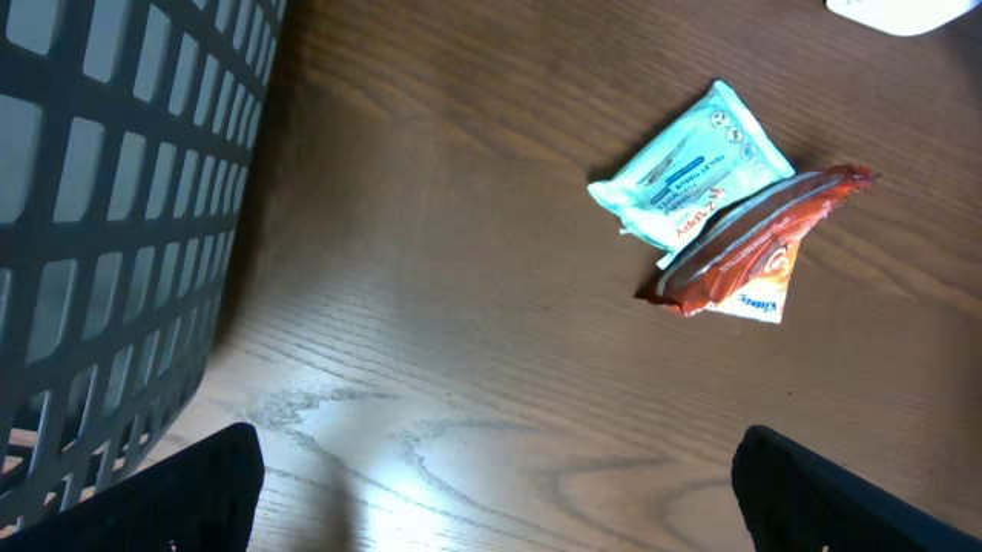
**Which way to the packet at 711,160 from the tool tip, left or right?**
Right

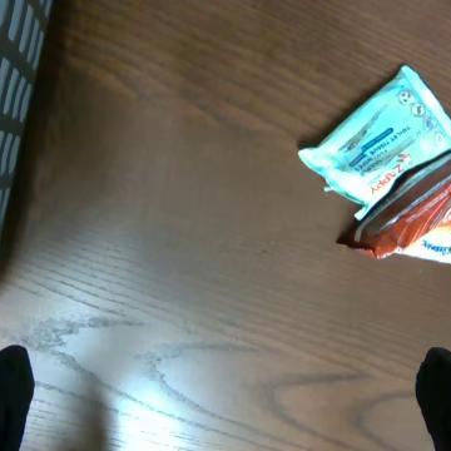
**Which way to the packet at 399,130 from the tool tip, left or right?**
Right

